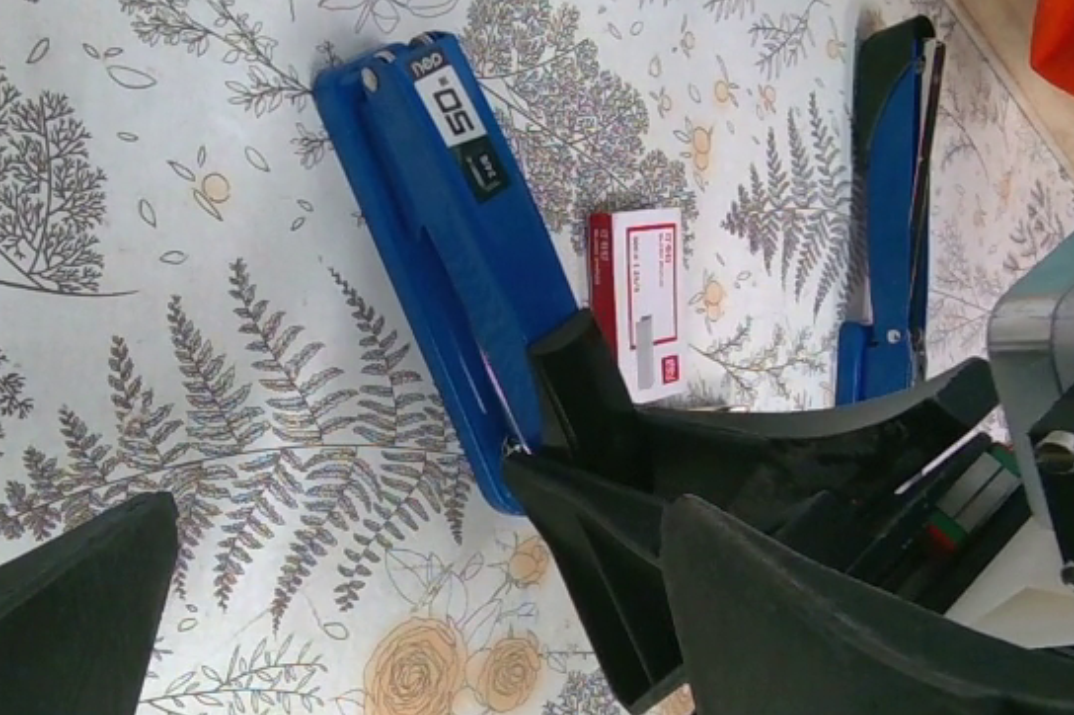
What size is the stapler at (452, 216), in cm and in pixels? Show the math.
True span: about 11.2 cm
Edges: (380, 48), (544, 431)
Apparent span = sqrt((544 - 380)^2 + (431 - 48)^2) = 417 px
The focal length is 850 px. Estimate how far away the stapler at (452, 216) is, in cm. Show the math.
Depth = focal length * true span / apparent span = 850 * 11.2 / 417 = 22.8 cm
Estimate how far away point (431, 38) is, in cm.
22.8
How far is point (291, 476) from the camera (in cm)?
23.7
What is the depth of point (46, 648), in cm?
10.0
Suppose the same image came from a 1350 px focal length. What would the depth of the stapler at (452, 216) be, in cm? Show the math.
Depth = focal length * true span / apparent span = 1350 * 11.2 / 417 = 36.3 cm
